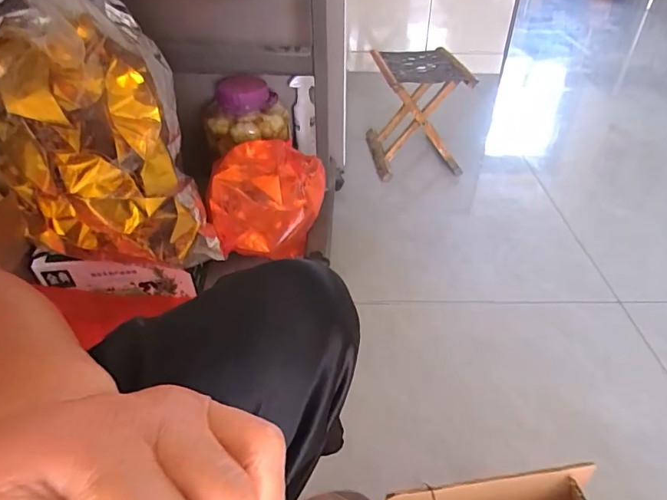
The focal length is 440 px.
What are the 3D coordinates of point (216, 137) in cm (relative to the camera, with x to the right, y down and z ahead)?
(-26.5, -26.0, 101.5)

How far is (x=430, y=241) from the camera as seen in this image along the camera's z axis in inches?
44.98

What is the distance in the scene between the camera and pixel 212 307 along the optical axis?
35.8 cm

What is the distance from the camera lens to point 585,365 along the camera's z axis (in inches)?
32.90

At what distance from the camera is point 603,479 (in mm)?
682

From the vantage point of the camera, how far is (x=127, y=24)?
2.332 feet

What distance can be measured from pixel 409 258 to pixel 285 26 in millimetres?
627

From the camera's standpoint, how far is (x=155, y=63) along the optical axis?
719 millimetres

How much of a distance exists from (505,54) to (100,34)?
6.643ft

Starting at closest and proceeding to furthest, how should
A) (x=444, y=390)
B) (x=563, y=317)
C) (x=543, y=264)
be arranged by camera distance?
(x=444, y=390) → (x=563, y=317) → (x=543, y=264)

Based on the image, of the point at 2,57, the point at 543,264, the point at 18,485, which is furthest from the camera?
the point at 543,264

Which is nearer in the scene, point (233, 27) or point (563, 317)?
point (563, 317)

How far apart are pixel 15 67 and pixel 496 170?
1147mm

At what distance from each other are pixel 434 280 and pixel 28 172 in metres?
0.81

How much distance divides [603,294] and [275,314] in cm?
88.0

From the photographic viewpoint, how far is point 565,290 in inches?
38.04

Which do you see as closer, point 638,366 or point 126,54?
point 126,54

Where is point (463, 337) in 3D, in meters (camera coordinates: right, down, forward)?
(0.269, 0.180, 0.892)

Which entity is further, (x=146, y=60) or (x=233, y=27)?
(x=233, y=27)

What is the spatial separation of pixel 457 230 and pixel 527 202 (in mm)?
222

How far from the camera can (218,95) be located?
101.8 centimetres

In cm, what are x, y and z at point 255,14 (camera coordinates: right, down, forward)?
(-17.9, -55.3, 101.4)

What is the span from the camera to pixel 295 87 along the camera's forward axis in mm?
1119
